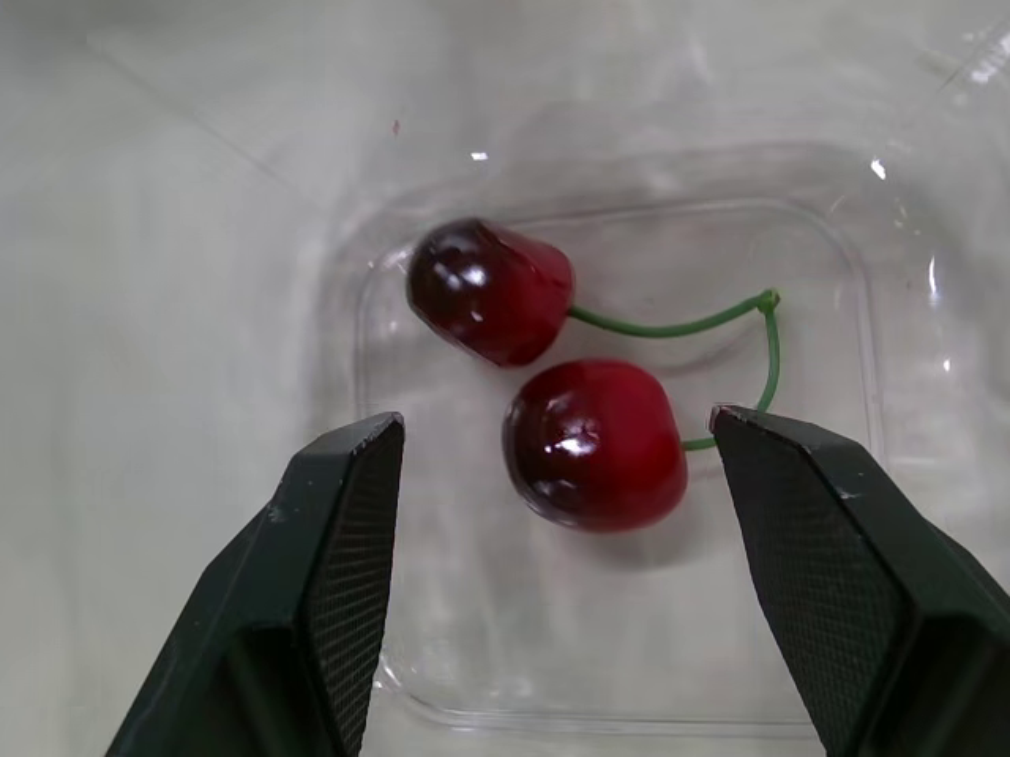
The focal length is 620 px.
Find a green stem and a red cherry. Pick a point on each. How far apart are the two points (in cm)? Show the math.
Green stem: pixel (766, 300), depth ≈ 11.9 cm
Red cherry: pixel (490, 287), depth ≈ 11.1 cm
Gap in the image plane ≈ 5.3 cm
Depth gap = 11.9 − 11.1 = 0.8 cm
Straight-line distance = √(gap in the image plane² + depth gap²) = √(5.3² + 0.8²) = 5.4 cm
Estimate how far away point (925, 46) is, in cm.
11.2
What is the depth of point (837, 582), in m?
0.067
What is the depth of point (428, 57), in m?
0.132
